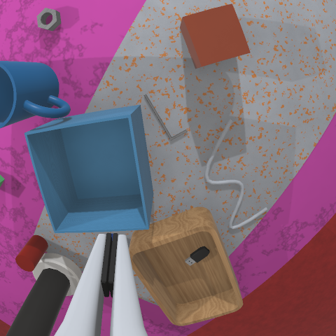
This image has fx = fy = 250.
Along the direction of approach, how far does the cube seen at (213, 36) lie ahead of the tips? No need to be exact. 17 centimeters along the approach axis.
How far away along the pointing direction is the USB stick from the gripper fingertips? No need to be exact. Approx. 13 centimeters.
Given the gripper's current pointing direction, how far ahead of the fingertips is the hex key? No need to be exact. The hex key is 20 centimeters ahead.
Tell me how far the end effector's fingertips are from the nut. No need to be exact. The fingertips are 28 centimeters from the nut.
